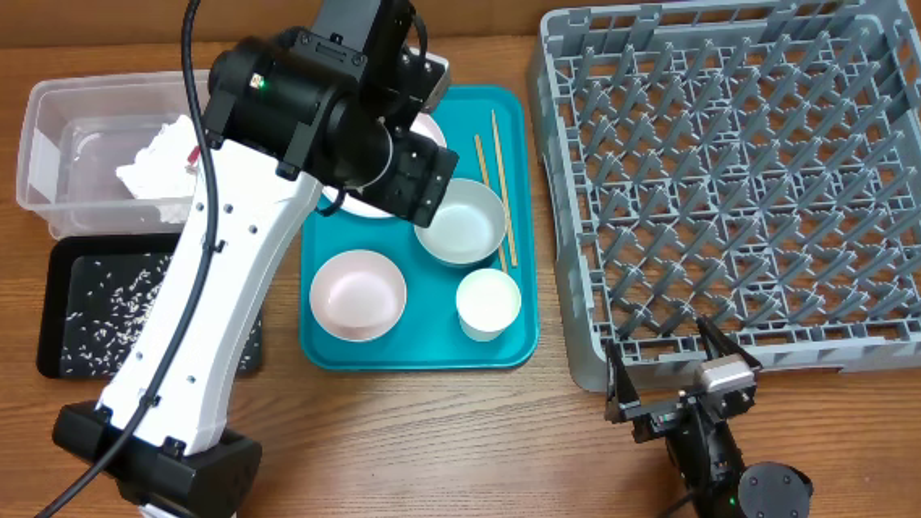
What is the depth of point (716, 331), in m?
0.720
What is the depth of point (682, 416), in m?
0.678
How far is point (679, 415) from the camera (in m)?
0.677
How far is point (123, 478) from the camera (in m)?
0.474
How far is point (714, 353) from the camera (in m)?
0.739
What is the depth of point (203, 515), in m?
0.444
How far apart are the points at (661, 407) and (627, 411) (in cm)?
3.1
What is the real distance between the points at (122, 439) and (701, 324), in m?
0.551
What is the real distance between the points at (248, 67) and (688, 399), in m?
0.493
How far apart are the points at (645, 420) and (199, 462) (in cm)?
42.6
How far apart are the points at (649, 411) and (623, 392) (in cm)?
2.9
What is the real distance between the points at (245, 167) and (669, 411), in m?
0.460
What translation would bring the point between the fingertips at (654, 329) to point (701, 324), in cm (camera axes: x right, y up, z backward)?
4.7, 0.5, 0.0
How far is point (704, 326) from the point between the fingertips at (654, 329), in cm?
4.8
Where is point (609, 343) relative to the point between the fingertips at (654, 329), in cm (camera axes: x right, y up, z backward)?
-4.8, -1.4, 0.9
